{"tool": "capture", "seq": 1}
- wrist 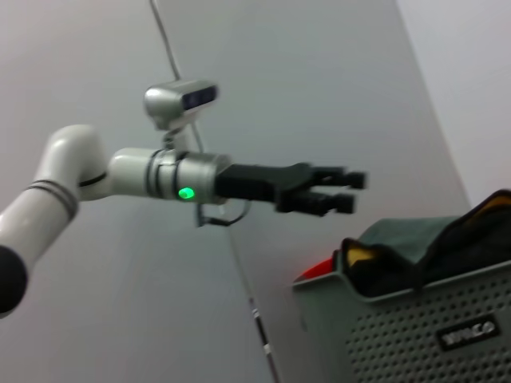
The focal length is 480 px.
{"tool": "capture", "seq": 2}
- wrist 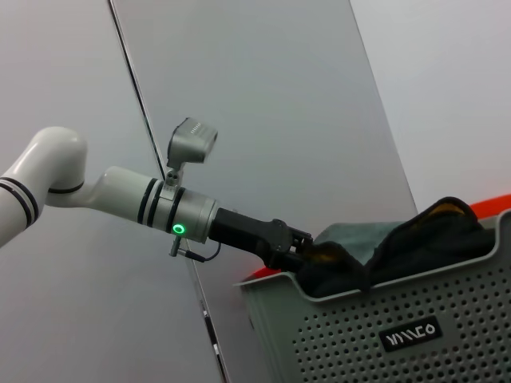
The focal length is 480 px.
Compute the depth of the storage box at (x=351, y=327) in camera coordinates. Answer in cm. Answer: 50.6 cm
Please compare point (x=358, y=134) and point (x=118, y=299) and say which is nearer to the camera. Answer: point (x=118, y=299)
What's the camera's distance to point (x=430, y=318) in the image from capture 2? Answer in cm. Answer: 48.4 cm
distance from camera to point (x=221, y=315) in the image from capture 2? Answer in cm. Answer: 73.8 cm
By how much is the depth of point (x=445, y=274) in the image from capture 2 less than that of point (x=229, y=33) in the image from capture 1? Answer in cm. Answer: 31.4 cm
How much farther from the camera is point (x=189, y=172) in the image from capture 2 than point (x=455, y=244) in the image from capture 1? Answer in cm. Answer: 24.8 cm
